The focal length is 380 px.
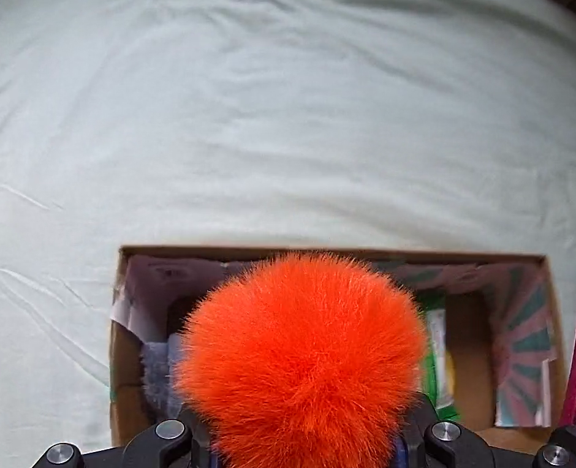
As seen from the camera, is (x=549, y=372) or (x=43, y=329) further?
(x=43, y=329)

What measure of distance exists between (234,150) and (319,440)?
0.320 m

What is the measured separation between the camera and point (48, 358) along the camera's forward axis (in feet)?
0.874

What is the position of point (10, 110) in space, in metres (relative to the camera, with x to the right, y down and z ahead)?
(-0.341, -0.158, 0.351)

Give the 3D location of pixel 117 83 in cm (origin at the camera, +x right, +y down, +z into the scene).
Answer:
(-19.3, -17.3, 37.3)

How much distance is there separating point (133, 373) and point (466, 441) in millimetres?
202

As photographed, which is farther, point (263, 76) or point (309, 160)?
point (263, 76)

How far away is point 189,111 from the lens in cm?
36.8

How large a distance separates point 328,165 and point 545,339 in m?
0.251

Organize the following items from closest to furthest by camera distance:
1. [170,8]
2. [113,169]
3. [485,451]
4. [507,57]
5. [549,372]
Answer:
[485,451] < [549,372] < [113,169] < [170,8] < [507,57]

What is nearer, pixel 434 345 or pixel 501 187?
pixel 434 345

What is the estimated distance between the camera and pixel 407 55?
0.433 m

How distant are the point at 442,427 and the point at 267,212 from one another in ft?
0.922

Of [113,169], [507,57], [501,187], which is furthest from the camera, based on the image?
[507,57]

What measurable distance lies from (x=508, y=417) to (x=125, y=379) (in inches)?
12.20

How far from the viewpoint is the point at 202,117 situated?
36.7 cm

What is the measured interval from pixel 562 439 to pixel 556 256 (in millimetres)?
377

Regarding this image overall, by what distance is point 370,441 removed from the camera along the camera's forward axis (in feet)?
0.220

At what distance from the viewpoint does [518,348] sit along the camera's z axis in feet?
0.878

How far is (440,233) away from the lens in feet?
1.151

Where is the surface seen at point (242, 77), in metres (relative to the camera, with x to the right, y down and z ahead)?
(-0.052, -0.174, 0.390)

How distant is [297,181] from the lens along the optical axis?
35.2 centimetres

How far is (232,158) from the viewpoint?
353 millimetres
